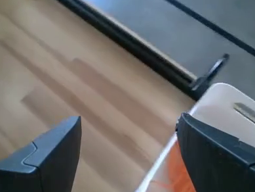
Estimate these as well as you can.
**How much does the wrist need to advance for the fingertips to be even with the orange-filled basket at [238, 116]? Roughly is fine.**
~6 inches.

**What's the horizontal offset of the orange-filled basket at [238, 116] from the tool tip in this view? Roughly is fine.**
6 inches right.

